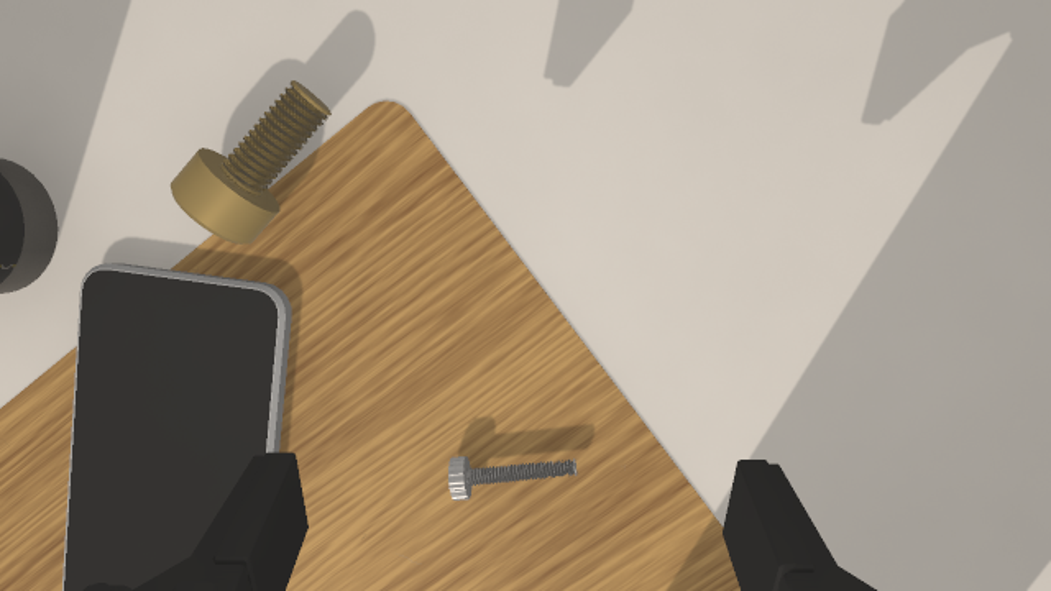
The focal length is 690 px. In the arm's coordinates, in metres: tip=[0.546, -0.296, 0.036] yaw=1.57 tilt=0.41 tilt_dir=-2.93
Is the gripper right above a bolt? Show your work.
Bolt: at (500, 475)
Going straight down, the gripper lands at: (540, 397)
Error right in the image ~ -0.013 m
Error up in the image ~ -0.025 m
Image right, in the arm's axes = (cos(yaw), sin(yaw)) = (cos(1.57), sin(1.57)) = (0.001, 1.000)
Image up, in the arm's axes = (-sin(yaw), cos(yaw)) = (-1.000, 0.001)
Move = error right * image right + error up * image up = -0.013 * (0.001, 1.000) + (-0.025) * (-1.000, 0.001) = (0.025, -0.013) m
Goal = tip + move = (0.546, -0.296) + (0.025, -0.013) = (0.571, -0.309) m
Length of the move = sqrt(0.025**2 + (-0.013)**2) = 0.028 m
Lined up (within 0.02 m)? 0.028 >= 0.02, so no
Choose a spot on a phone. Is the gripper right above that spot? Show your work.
Phone: at (166, 412)
Going straight down, the gripper lands at: (540, 397)
Error right in the image ~ -0.131 m
Error up in the image ~ -0.009 m
Image right, in the arm's axes = (cos(yaw), sin(yaw)) = (cos(1.57), sin(1.57)) = (0.001, 1.000)
Image up, in the arm's axes = (-sin(yaw), cos(yaw)) = (-1.000, 0.001)
Move = error right * image right + error up * image up = -0.131 * (0.001, 1.000) + (-0.009) * (-1.000, 0.001) = (0.009, -0.131) m
Goal = tip + move = (0.546, -0.296) + (0.009, -0.131) = (0.555, -0.427) m
Length of the move = sqrt(0.009**2 + (-0.131)**2) = 0.131 m
Lined up (within 0.02 m)? 0.131 >= 0.02, so no
